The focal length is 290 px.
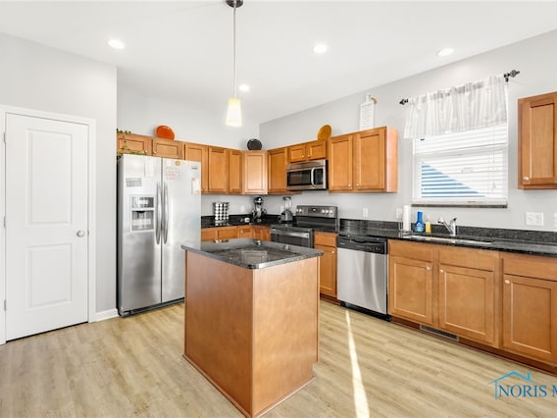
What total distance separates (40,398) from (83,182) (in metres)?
2.05

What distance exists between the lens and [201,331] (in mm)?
2267

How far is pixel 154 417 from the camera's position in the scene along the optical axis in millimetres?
1813

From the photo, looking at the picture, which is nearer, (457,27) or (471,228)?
(457,27)

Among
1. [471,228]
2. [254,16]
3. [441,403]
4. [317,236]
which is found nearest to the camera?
[441,403]

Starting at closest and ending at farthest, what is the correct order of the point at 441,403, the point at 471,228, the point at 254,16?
the point at 441,403, the point at 254,16, the point at 471,228

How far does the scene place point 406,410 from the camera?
73.0 inches

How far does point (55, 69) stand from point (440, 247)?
429 cm

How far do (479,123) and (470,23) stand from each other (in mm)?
972

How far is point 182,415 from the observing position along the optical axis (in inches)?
72.1

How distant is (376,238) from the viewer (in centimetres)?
329

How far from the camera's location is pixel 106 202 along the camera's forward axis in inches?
133

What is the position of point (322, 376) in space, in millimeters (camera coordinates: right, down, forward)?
(336, 1283, 2218)

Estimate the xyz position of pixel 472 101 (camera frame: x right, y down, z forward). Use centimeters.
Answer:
(207, -115, 305)

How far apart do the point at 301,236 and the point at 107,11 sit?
3197 millimetres

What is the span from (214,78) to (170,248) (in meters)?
2.27

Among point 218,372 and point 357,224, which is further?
point 357,224

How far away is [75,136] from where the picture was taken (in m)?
3.16

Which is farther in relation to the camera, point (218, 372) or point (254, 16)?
point (254, 16)

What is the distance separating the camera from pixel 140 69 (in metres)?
3.52

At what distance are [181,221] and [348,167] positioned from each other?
237 centimetres

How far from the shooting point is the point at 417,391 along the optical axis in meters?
2.04

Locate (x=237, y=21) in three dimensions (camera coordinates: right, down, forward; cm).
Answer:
(-36, -165, 256)
